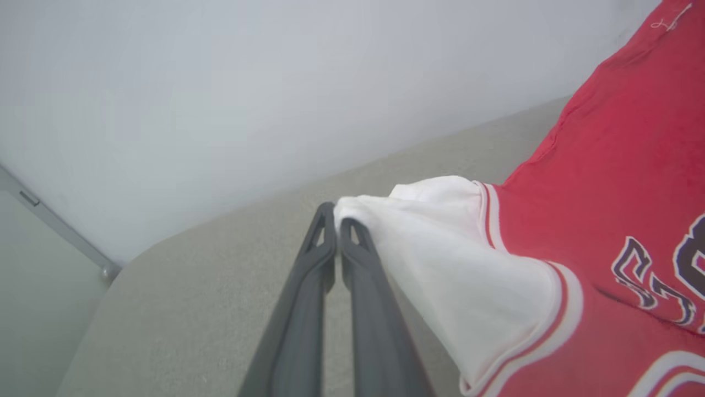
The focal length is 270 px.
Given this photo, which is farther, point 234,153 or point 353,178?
point 234,153

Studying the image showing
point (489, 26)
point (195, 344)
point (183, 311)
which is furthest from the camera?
point (489, 26)

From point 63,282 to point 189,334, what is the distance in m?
0.469

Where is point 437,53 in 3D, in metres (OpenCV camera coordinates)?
(0.177, -0.287, 0.558)

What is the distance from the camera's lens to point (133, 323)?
32.3 centimetres

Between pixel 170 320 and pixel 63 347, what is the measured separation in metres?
0.391

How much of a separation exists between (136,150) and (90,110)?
0.098 m

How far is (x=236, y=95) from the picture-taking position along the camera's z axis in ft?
1.674

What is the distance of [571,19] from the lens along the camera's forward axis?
588mm

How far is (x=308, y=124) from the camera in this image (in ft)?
1.883

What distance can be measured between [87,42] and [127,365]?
0.486 metres

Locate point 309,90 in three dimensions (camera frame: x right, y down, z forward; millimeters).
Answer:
(-85, -200, 537)

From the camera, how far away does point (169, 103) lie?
489 mm

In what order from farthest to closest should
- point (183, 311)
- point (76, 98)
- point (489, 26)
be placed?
1. point (489, 26)
2. point (76, 98)
3. point (183, 311)

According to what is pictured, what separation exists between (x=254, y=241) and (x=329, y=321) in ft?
0.590

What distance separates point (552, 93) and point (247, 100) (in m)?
0.743

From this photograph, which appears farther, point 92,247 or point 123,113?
point 92,247

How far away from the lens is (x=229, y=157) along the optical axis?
573 millimetres

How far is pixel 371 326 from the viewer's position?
6.0 cm

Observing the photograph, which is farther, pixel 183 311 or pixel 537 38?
pixel 537 38

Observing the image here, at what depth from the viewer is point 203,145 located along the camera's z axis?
0.545m

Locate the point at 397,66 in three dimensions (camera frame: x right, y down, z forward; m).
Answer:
(0.093, -0.256, 0.553)

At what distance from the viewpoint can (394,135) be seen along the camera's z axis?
0.637 metres
